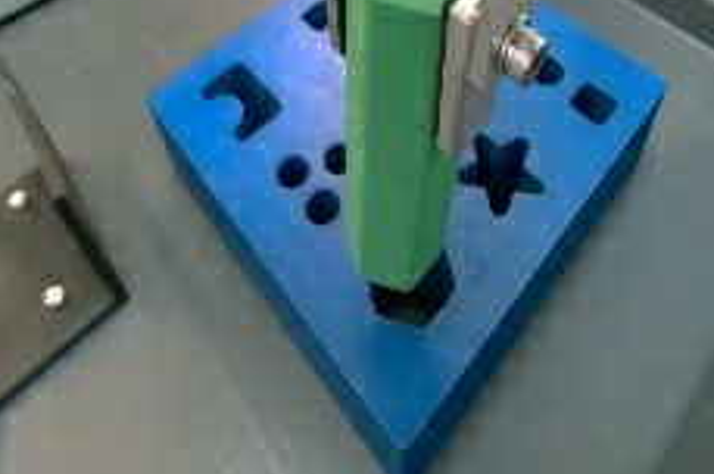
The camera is 25.1 cm above the tabletop.
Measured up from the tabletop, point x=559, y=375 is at 0.0 cm.
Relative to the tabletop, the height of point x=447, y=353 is 5.0 cm.
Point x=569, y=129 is 5.0 cm above the tabletop.
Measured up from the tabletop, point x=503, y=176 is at 3.1 cm.
